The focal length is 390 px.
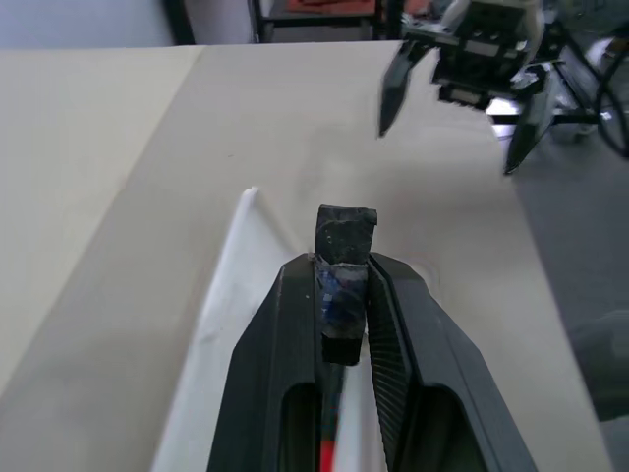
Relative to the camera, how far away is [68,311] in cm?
32.0

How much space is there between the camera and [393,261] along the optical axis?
93 mm

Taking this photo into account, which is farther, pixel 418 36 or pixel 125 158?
pixel 125 158

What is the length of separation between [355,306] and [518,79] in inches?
10.10

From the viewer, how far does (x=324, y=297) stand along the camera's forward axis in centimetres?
9.3

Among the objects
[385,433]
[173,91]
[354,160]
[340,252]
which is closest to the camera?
[385,433]

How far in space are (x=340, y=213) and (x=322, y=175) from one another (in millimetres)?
309

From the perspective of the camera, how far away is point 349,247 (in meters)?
0.095

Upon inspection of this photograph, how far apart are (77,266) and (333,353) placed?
13.36 inches

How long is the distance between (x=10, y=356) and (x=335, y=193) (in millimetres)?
301

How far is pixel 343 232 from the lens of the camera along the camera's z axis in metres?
0.095

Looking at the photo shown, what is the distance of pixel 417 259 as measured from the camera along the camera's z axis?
31.7 centimetres

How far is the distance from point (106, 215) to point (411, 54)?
0.324m

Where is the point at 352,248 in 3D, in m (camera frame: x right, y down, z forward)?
(0.009, 0.003, 0.095)

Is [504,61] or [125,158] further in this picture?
[125,158]

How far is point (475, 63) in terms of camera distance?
27.8cm

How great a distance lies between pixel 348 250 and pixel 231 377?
1.68 inches

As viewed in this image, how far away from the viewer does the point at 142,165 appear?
1.453 feet

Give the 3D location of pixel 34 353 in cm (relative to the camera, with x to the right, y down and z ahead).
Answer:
(-21.6, 9.0, 29.6)

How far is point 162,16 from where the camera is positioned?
995 mm

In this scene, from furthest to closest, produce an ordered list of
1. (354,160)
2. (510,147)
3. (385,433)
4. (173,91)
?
(173,91) > (354,160) > (510,147) > (385,433)

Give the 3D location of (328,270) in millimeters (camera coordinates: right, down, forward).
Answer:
(3, 8, 93)

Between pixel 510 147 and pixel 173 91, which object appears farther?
pixel 173 91
